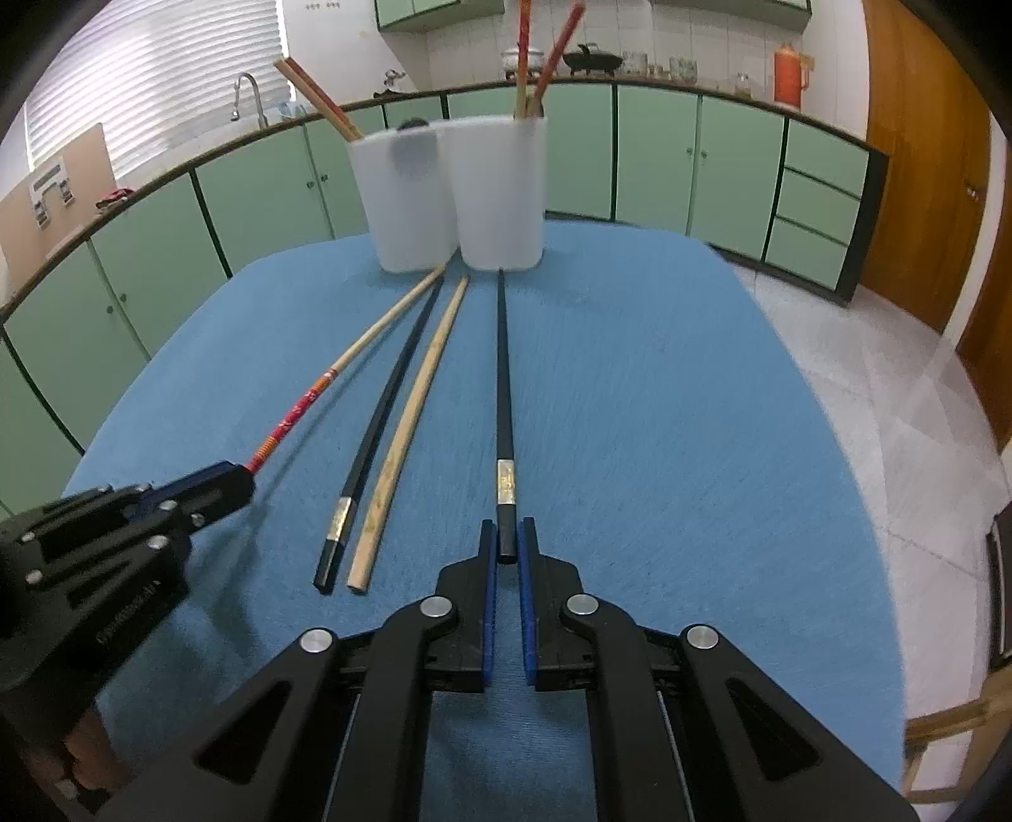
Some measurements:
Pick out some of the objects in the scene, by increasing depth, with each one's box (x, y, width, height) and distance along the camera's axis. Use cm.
- plain wooden chopstick: [347, 276, 122, 318]; 13.7 cm
- black chopstick: [314, 275, 130, 320]; 14.0 cm
- black chopstick: [497, 269, 20, 295]; 14.3 cm
- green cabinet: [690, 97, 94, 162]; 103.1 cm
- green cabinet: [197, 126, 134, 148]; 105.7 cm
- green cabinet: [615, 87, 83, 147]; 117.2 cm
- green cabinet: [545, 83, 68, 136]; 130.9 cm
- green cabinet: [447, 87, 69, 32]; 140.6 cm
- green cabinet: [384, 95, 59, 34]; 148.2 cm

